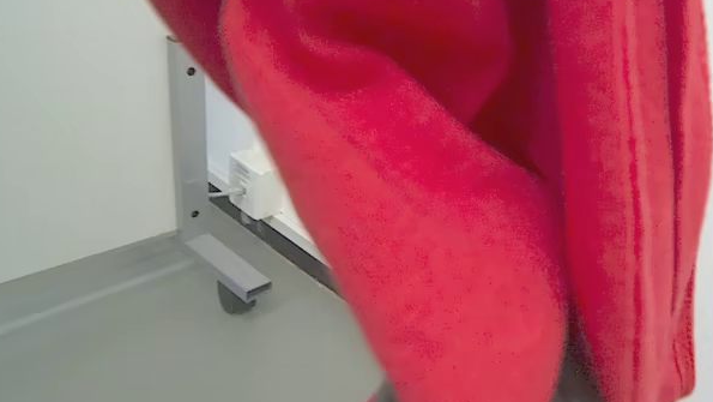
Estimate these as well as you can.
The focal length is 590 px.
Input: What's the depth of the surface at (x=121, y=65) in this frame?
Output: It's about 82.0 centimetres away.
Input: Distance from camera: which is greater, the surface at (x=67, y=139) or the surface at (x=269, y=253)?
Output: The surface at (x=269, y=253), it's more distant.
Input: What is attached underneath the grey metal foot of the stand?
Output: A dark caster wheel
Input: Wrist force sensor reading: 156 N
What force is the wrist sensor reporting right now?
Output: The wrist force sensor is reporting 156 N.
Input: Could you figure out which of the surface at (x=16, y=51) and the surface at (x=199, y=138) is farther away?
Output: The surface at (x=199, y=138) is the farther one.
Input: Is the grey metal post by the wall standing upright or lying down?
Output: The grey metal post is standing upright.
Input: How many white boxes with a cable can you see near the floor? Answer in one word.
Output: One
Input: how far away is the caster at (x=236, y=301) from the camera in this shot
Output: That's 92.6 centimetres.
